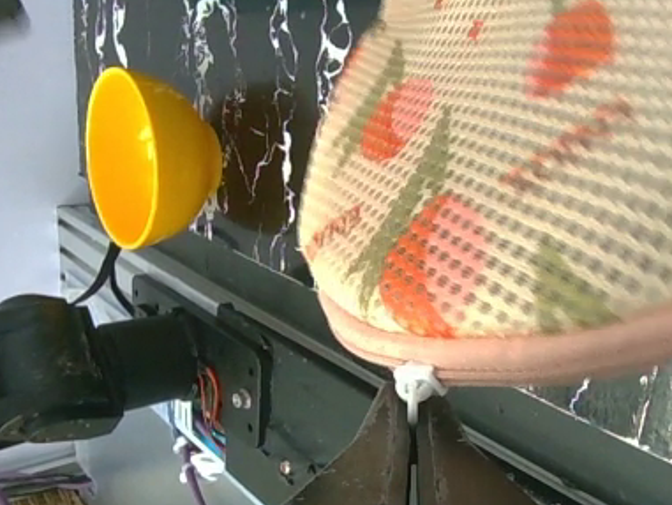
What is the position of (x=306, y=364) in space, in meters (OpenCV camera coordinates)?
(-0.018, 0.067, 0.416)

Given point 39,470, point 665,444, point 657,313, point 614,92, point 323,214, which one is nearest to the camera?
point 657,313

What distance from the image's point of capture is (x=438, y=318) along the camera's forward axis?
4.24 inches

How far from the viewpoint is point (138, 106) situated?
0.48 meters

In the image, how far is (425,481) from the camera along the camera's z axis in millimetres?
89

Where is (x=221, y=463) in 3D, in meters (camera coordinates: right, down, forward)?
(-0.085, 0.157, 0.514)

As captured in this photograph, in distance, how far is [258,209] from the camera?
44.5 centimetres

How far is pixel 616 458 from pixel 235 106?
0.31 metres

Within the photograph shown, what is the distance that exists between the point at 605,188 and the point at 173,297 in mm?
469

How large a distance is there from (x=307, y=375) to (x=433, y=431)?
1.026 feet

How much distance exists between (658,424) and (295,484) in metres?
0.26

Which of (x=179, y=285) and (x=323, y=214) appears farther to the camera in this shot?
(x=179, y=285)

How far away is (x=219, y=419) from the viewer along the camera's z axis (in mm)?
502

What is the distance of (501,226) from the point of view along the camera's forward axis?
109 millimetres

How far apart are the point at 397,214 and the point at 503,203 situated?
0.03m

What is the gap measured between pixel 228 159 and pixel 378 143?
32.3 cm

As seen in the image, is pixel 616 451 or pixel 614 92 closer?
pixel 614 92

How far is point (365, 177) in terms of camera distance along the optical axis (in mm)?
150

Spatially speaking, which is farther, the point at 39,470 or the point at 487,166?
the point at 39,470

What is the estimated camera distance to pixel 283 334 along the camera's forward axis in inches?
17.40

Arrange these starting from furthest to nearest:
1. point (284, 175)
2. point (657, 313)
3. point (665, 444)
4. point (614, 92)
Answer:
1. point (284, 175)
2. point (665, 444)
3. point (614, 92)
4. point (657, 313)

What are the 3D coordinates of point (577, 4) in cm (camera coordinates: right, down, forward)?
(4.4, -4.5, 12.5)

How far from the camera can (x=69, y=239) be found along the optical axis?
0.74m
